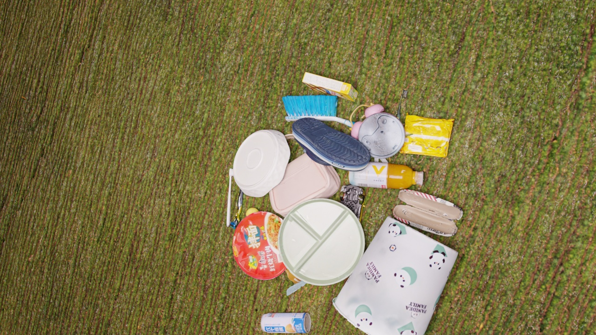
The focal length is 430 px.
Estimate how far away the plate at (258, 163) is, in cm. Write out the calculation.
Opposite edges: (261, 130), (261, 197)
Physical size across the view ~ 19.3 cm
Apparent size = 197 - 130 = 67 px
Distance from the camera = focal length * physical size / apparent size = 430 * 19.3 / 67 = 123.9 cm
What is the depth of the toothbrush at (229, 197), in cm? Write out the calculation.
Opposite edges: (231, 168), (228, 226)
Physical size across the view ~ 18.0 cm
Apparent size = sqrt((231 - 228)**2 + (226 - 168)**2) = 58 px
Distance from the camera = focal length * physical size / apparent size = 430 * 18.0 / 58 = 133.4 cm
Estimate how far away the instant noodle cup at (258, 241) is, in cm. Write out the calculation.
Opposite edges: (260, 211), (259, 279)
Physical size across the view ~ 19.8 cm
Apparent size = sqrt((260 - 259)**2 + (279 - 211)**2) = 68 px
Distance from the camera = focal length * physical size / apparent size = 430 * 19.8 / 68 = 125.2 cm
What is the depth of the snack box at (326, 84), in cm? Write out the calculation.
Opposite edges: (302, 78), (357, 94)
Physical size across the view ~ 16.0 cm
Apparent size = sqrt((357 - 302)**2 + (94 - 78)**2) = 57 px
Distance from the camera = focal length * physical size / apparent size = 430 * 16.0 / 57 = 120.7 cm
